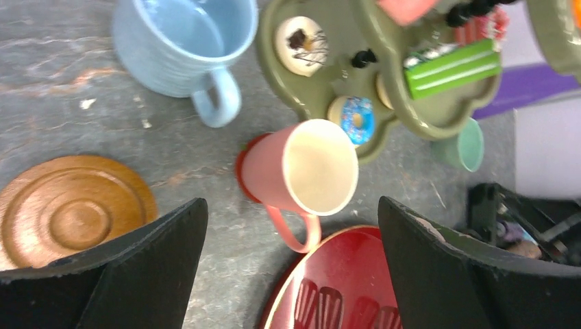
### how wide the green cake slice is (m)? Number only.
0.029

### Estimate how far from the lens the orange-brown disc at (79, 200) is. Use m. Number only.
0.233

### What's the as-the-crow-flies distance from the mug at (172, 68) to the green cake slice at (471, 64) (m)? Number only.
0.243

